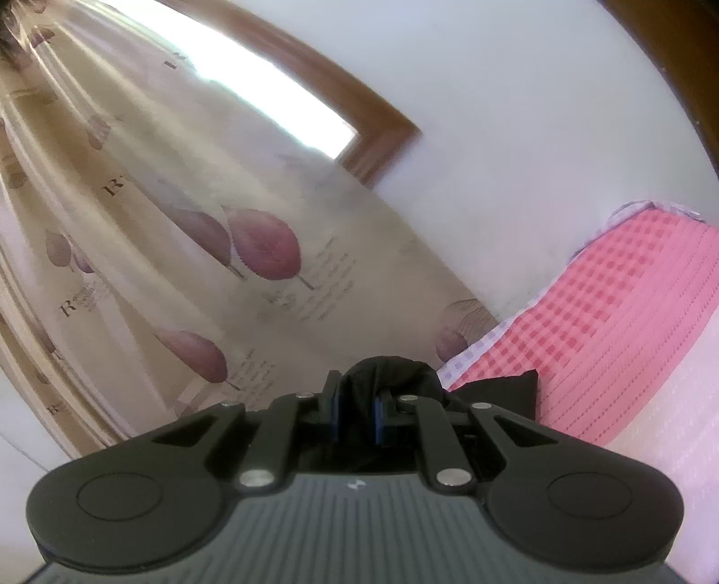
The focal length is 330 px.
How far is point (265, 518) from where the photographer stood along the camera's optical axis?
1.67 inches

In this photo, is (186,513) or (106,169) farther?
(106,169)

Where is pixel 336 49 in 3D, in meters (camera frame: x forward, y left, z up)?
(0.431, 0.037, 0.410)

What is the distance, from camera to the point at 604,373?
0.28 meters

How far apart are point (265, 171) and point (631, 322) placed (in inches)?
21.34

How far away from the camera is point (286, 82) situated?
459 mm

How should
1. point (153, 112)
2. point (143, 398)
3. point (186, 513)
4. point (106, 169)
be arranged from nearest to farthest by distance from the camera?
point (186, 513)
point (153, 112)
point (106, 169)
point (143, 398)

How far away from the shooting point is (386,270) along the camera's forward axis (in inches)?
20.79

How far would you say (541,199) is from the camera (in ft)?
1.53

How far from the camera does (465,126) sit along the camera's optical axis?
451mm

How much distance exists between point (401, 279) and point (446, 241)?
0.10m

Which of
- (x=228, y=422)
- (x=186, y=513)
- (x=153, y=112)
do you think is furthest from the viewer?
(x=153, y=112)

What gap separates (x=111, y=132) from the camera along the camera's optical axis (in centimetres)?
43.9

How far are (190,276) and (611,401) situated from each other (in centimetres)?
65.7

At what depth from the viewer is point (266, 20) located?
41.6cm

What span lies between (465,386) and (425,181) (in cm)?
31.1

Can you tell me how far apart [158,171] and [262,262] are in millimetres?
253

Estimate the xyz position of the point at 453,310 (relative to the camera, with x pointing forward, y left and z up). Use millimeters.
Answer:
(549, -157, -13)

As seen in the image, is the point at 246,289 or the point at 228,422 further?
the point at 246,289

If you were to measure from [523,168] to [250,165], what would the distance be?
431 mm

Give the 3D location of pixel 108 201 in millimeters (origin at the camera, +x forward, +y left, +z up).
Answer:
(547, 534, 214)

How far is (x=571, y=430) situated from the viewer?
270mm

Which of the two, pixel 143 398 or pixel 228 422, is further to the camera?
pixel 143 398
